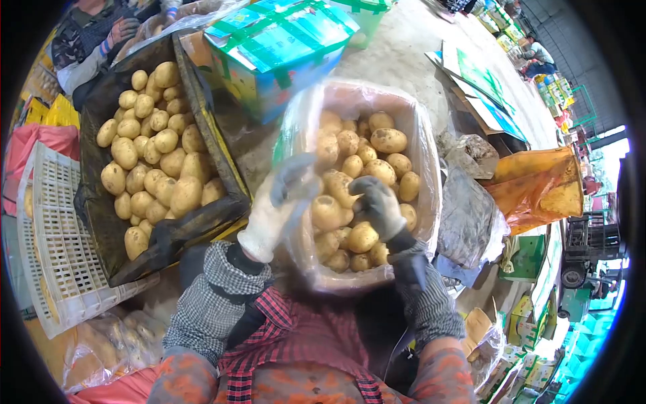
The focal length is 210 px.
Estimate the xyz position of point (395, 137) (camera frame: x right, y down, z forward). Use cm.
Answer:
(23.3, -20.1, 56.7)

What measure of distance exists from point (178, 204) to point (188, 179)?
0.168ft

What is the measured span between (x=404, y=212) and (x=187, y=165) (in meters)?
0.55

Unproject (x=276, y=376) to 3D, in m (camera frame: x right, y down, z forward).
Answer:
(-0.058, 0.243, 0.214)

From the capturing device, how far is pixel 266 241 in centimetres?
23.9

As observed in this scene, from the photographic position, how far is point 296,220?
0.817 feet

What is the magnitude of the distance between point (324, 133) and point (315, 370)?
1.621 feet

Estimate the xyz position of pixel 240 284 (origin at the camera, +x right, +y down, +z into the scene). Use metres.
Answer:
(-0.102, 0.106, 0.246)

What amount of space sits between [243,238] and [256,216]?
3.3cm

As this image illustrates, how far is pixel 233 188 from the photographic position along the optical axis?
328mm

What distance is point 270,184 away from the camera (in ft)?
0.82

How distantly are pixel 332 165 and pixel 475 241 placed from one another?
58.6 centimetres

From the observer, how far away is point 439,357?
0.20 metres

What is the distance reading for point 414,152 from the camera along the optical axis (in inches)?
21.15

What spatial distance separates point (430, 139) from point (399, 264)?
0.38 metres

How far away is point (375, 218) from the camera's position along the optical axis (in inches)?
14.44

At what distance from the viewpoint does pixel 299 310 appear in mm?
538

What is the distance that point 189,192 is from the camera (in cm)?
33.9
